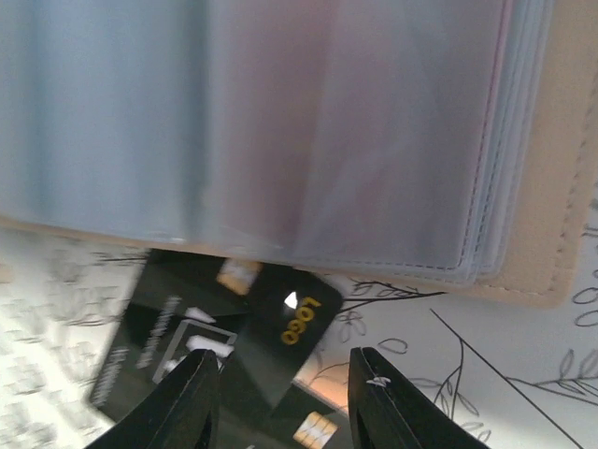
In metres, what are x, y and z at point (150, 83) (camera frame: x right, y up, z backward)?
(-0.034, 0.032, -0.090)

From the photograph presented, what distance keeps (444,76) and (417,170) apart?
1.8 centimetres

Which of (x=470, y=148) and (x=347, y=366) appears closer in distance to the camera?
(x=470, y=148)

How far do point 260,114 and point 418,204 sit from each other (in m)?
0.038

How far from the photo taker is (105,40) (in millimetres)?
90

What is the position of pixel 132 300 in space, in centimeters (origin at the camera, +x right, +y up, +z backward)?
(-5.0, -2.3, -11.8)

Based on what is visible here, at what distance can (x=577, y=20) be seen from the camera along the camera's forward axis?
79 mm

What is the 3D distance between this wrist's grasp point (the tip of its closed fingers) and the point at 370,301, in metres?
0.026

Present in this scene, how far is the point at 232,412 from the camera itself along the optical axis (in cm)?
11.8

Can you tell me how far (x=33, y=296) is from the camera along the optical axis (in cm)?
12.7

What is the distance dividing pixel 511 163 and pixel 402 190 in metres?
0.021

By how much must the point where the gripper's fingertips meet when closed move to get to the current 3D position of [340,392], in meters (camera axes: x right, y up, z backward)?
(0.014, -0.011, -0.014)

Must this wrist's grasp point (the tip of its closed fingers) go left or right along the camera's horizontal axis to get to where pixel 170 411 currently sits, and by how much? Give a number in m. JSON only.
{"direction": "left", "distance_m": 0.018}

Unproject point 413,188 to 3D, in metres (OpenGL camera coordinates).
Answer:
(0.023, 0.007, -0.081)

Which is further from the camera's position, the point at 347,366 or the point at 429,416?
the point at 347,366

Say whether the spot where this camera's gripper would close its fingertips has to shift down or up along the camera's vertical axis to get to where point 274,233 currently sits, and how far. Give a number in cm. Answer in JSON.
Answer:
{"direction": "up", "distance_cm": 3.3}

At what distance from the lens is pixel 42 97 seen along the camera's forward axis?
3.81 inches

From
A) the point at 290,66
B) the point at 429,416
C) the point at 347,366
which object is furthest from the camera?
the point at 347,366

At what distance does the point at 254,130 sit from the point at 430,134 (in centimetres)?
3.6

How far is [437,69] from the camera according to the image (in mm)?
76

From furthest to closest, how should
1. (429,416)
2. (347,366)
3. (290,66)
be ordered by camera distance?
(347,366) > (290,66) > (429,416)

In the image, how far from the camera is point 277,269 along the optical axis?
0.104 metres

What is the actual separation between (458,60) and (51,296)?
0.432 ft

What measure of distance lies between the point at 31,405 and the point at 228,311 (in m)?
0.093

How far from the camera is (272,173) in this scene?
8.7 cm

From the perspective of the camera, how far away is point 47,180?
103 millimetres
